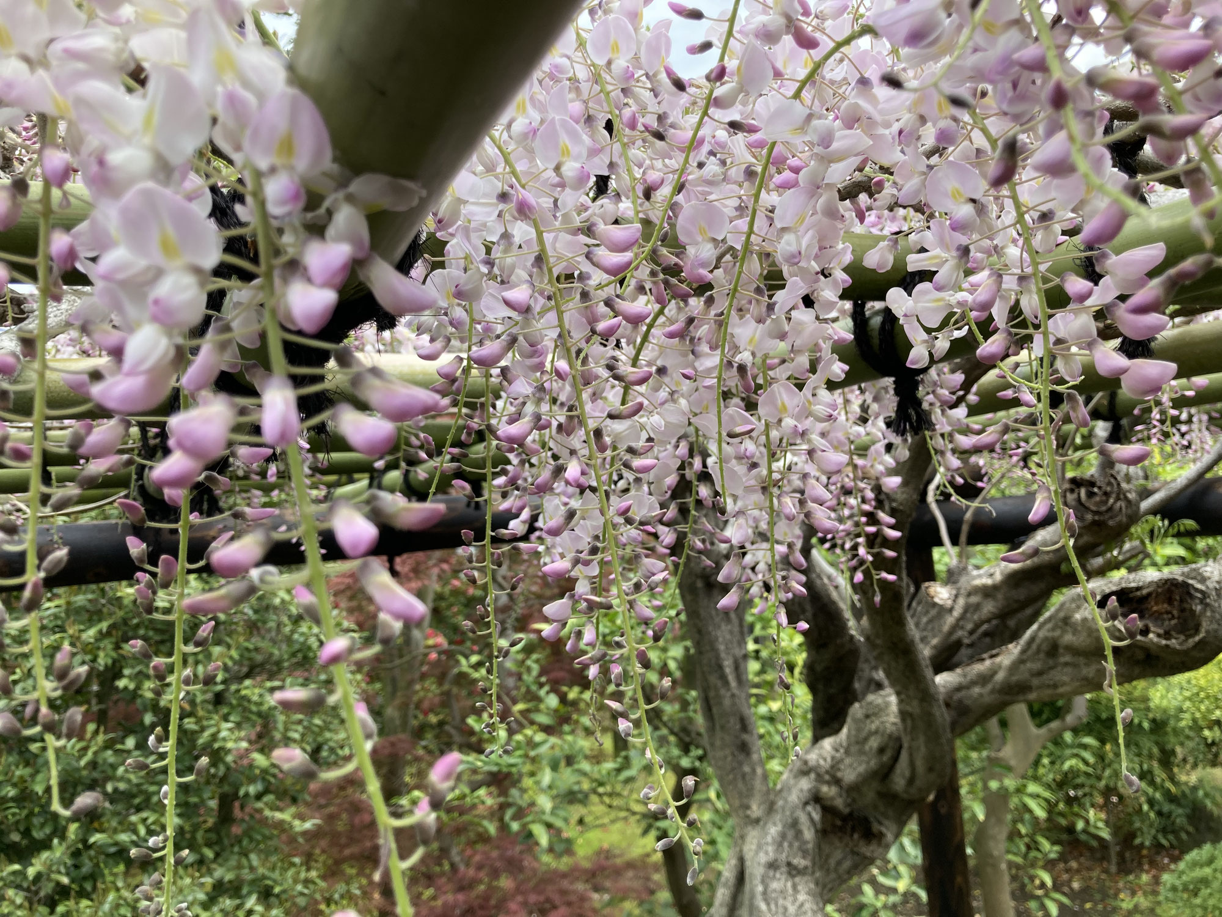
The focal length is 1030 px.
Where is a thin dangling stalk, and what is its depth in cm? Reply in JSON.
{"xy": [39, 452], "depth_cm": 30.7}
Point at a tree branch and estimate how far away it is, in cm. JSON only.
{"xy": [723, 692], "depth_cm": 159.6}
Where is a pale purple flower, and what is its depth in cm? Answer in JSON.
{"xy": [165, 228], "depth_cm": 23.0}
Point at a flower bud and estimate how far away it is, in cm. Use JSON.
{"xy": [220, 598], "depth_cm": 24.9}
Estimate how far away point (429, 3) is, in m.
0.24
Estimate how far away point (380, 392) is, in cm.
24.7
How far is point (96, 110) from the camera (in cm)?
23.8
